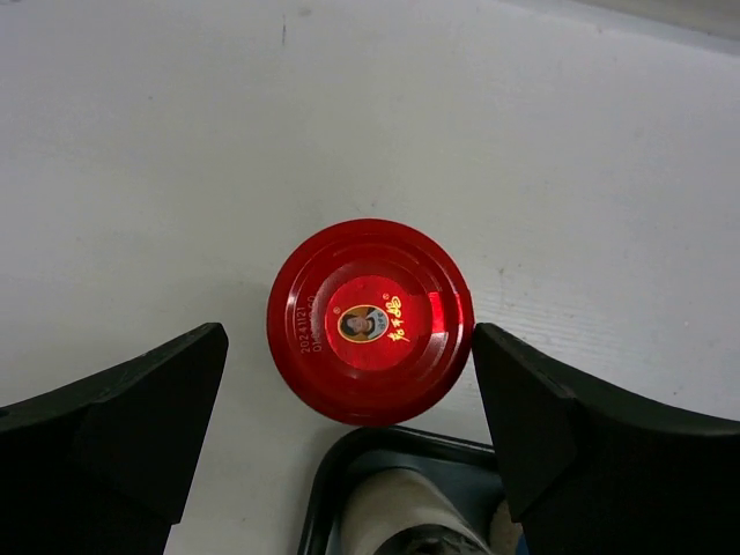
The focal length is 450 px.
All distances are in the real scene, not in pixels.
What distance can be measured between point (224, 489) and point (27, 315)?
0.154 metres

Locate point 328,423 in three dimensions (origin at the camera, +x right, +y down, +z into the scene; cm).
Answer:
(-1.9, 8.3, 26.6)

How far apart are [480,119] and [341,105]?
0.095 meters

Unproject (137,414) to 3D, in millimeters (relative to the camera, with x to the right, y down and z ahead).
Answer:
(-48, 28, 95)

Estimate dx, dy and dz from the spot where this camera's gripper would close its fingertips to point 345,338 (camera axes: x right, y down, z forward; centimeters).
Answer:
(0.0, 0.0, -0.7)

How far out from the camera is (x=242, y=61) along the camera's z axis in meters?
0.298

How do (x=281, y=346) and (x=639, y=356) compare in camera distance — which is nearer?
(x=281, y=346)

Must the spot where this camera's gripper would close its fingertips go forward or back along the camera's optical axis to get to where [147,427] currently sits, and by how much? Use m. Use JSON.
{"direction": "back", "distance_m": 0.050}

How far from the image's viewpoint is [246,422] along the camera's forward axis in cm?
26.2

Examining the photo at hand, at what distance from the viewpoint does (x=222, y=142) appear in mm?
288

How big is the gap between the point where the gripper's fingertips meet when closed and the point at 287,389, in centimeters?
13.2

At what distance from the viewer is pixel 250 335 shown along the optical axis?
0.270 m

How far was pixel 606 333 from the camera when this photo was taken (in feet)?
0.947

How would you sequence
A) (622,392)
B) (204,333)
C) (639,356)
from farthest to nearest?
(639,356) → (204,333) → (622,392)

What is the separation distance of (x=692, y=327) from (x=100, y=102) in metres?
0.412

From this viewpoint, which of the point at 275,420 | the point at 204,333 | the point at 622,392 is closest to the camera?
the point at 622,392

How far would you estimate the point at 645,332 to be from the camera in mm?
291

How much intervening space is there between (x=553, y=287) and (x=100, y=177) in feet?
0.968

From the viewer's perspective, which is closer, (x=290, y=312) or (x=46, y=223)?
(x=290, y=312)

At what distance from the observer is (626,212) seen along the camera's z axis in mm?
304

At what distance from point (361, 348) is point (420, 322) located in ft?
0.068

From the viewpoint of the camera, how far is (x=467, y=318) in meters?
0.147

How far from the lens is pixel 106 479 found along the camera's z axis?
0.276ft

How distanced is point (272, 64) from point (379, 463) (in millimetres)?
264

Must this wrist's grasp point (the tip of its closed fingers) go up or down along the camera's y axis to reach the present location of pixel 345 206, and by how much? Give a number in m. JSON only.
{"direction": "up", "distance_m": 0.066}

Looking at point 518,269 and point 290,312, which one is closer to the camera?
point 290,312

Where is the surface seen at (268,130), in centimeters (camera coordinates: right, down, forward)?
(-6.0, -10.0, 29.2)
